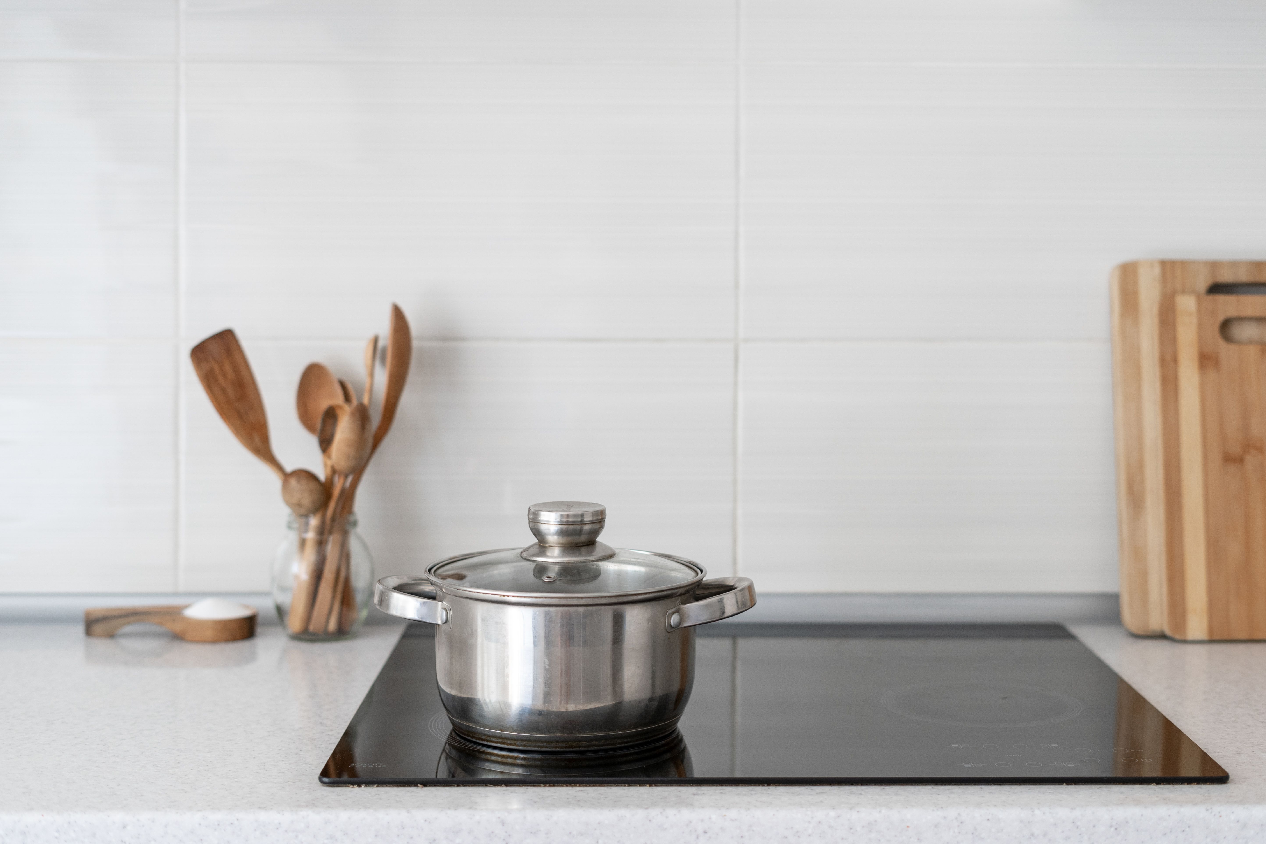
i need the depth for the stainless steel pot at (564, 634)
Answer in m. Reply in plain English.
The stainless steel pot at (564, 634) sits about 0.849 meters away.
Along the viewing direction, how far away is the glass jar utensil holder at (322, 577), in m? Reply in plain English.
Somewhere near 1.122 meters.
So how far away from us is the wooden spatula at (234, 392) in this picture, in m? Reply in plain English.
Around 1.141 meters.
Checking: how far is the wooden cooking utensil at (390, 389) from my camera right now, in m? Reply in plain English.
1.154 meters from the camera.
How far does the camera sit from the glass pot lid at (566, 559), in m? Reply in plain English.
Somewhere near 0.891 meters.
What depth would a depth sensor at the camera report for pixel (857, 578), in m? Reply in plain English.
I'd estimate 1.211 meters.
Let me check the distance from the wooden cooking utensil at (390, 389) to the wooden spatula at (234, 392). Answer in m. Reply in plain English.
Close to 0.133 meters.
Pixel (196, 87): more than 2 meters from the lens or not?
no
